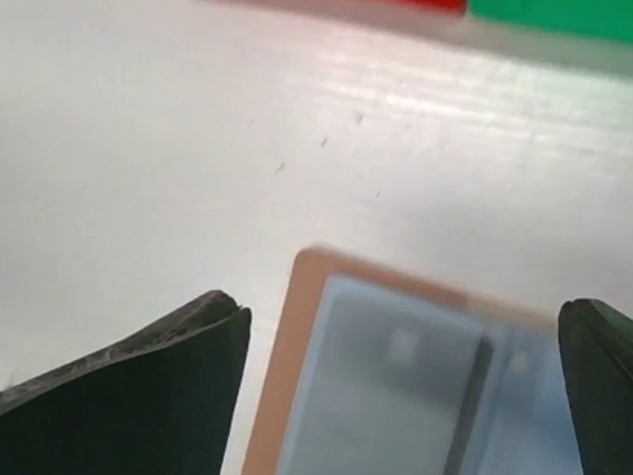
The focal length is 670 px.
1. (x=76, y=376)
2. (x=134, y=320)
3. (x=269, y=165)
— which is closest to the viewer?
(x=76, y=376)

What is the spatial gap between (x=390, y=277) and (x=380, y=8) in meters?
0.089

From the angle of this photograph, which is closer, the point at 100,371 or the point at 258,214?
the point at 100,371

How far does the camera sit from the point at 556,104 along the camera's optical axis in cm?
20.1

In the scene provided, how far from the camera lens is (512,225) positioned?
0.206 meters

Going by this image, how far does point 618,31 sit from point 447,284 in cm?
9.2

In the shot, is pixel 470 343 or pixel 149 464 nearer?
pixel 149 464

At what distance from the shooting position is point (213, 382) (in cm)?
13.2

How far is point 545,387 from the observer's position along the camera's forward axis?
0.198m

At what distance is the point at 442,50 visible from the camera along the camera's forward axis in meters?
0.214

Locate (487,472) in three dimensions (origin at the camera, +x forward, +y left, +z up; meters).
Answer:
(0.204, -0.054, -0.074)

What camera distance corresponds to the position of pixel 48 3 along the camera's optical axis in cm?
27.0

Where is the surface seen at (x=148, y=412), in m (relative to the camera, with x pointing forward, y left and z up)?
(0.102, 0.024, -0.025)

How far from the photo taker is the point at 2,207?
0.914ft

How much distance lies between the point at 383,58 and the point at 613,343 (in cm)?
14.0

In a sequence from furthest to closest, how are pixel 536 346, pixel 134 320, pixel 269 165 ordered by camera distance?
pixel 134 320
pixel 269 165
pixel 536 346

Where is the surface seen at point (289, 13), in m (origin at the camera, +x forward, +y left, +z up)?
(0.233, 0.008, 0.077)

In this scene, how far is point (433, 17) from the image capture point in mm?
215

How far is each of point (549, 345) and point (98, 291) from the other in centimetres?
16.5

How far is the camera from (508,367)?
20.3 centimetres

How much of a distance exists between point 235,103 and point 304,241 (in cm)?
5.5

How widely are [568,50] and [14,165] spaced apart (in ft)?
0.691

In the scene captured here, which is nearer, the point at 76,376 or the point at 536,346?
the point at 76,376
